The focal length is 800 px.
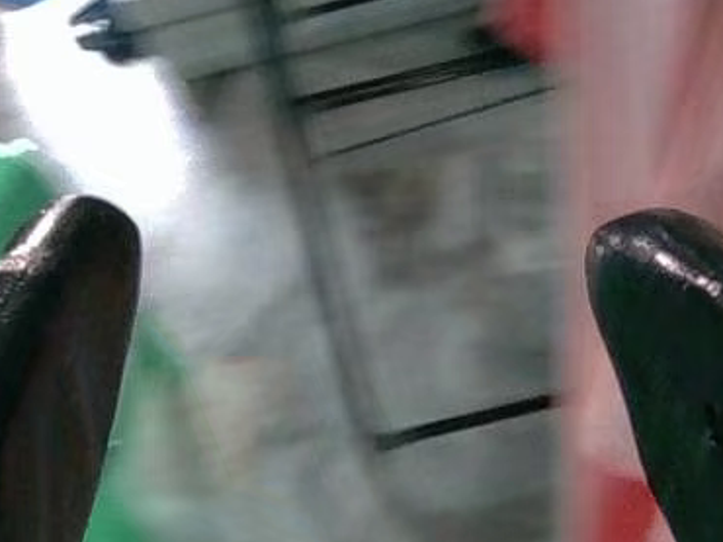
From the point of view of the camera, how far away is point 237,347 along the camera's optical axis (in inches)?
41.18

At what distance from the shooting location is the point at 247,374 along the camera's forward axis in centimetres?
100.5

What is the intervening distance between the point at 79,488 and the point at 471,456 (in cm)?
84.3

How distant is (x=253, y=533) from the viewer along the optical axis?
0.864 metres

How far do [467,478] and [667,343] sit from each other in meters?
0.820

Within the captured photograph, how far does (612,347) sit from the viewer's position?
10.0 centimetres

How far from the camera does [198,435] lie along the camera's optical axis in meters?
0.952

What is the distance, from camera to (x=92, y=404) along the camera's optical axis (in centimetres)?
8.2

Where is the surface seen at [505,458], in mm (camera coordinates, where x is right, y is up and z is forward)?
(154, -201, 882)

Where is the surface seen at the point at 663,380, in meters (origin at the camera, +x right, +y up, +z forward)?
(0.032, -0.011, 0.087)

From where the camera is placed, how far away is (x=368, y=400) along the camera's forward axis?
943mm

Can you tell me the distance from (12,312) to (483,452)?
856 millimetres

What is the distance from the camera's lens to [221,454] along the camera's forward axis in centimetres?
92.8

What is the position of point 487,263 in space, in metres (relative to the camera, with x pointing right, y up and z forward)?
(0.169, 0.012, 1.079)

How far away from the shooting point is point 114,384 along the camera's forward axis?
9.1cm
